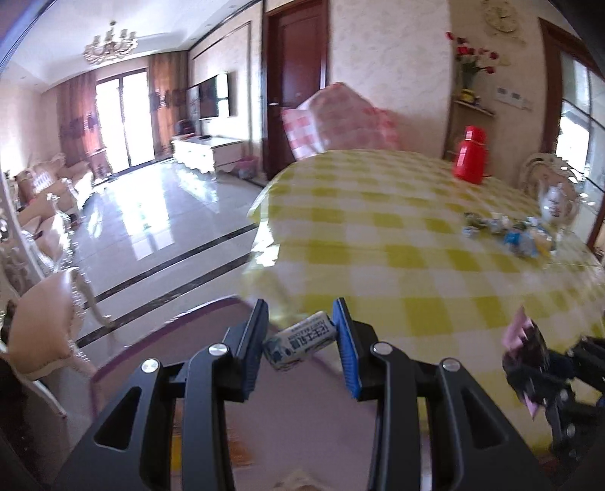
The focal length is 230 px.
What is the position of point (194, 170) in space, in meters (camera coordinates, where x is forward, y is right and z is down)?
(3.404, -1.767, -1.282)

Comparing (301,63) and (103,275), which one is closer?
(103,275)

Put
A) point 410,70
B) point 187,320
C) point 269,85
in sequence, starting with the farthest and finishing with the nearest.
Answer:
1. point 269,85
2. point 410,70
3. point 187,320

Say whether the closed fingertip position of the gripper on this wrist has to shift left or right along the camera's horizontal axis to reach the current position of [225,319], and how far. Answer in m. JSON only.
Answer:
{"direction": "left", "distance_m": 0.100}

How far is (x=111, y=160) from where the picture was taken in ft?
10.95

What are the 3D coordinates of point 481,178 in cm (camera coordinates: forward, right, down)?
(72.7, 75.0, -29.5)

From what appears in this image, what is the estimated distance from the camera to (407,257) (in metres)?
0.33

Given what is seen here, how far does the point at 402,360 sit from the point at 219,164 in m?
3.23

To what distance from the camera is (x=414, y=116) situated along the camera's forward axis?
50.25 inches

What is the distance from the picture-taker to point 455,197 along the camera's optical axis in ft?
1.87

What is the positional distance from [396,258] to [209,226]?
1.95 m

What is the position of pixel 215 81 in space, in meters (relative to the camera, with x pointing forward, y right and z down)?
(2.781, -1.352, -2.629)

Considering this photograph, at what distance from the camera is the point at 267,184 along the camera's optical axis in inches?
112.86

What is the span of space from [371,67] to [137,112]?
459.8 centimetres

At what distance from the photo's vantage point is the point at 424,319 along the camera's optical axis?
0.23 m

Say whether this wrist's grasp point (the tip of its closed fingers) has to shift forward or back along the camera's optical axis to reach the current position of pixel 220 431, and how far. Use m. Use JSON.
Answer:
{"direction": "back", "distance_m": 0.084}

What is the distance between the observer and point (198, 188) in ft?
9.14

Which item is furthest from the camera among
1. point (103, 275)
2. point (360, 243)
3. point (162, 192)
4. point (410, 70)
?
point (162, 192)

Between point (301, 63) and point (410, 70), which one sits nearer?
point (410, 70)

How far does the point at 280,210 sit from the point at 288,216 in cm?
2.9

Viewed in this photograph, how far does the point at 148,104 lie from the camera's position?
333.9 cm

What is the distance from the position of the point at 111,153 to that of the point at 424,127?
5.26 metres

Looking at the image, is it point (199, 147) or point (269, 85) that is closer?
point (269, 85)

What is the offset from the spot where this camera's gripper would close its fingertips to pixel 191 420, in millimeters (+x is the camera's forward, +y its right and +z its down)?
(-86, -29, 11)

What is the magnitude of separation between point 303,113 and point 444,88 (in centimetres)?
95.2

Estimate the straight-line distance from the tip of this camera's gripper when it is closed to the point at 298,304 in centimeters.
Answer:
13.2

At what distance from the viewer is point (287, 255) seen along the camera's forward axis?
0.33 m
